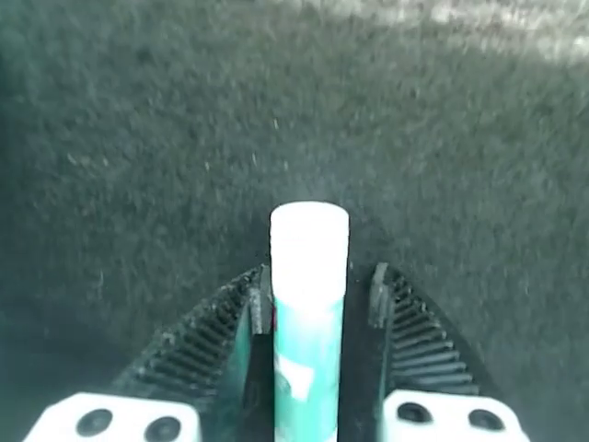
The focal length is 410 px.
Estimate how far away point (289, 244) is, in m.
0.107
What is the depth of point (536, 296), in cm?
13.3
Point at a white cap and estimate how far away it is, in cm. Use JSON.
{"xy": [310, 241], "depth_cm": 10.5}
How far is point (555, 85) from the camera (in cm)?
11.0
